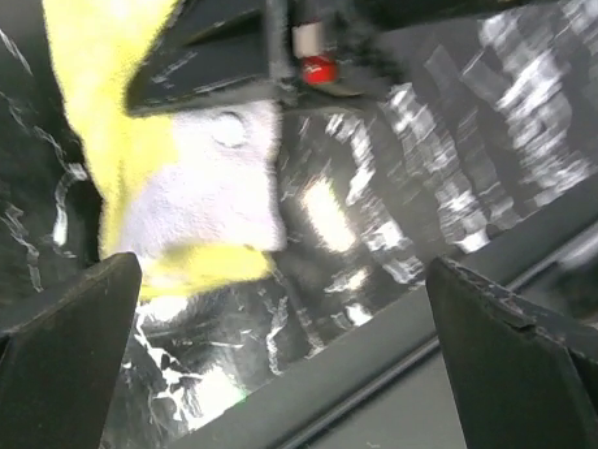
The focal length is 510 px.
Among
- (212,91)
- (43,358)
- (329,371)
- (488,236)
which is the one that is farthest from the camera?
(488,236)

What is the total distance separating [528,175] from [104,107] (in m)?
0.323

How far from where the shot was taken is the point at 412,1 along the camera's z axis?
155 mm

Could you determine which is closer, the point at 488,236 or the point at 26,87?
the point at 26,87

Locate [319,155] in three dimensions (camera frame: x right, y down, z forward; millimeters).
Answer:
(13, -45, 326)

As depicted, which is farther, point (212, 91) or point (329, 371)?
point (329, 371)

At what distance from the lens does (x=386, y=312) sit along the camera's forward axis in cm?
32.7

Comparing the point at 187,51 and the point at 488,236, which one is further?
the point at 488,236

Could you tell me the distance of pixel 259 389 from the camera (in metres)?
0.288

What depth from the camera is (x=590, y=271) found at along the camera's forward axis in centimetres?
39.6

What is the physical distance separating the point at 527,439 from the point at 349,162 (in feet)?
0.837

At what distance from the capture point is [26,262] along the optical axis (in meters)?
0.251

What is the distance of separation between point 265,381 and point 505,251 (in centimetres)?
20.1

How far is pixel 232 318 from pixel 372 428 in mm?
109

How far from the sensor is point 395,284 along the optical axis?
1.092 ft

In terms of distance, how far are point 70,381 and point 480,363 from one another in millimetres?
88

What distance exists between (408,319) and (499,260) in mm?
91

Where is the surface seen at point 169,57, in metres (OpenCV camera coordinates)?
(-0.049, -0.063, 0.188)

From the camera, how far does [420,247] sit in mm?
345

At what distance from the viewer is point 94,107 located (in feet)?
0.662

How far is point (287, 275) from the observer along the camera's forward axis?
1.000 feet

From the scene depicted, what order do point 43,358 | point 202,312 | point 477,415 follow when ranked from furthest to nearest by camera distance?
point 202,312, point 477,415, point 43,358

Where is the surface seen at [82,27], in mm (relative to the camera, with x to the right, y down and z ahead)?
(-86, -78, 196)
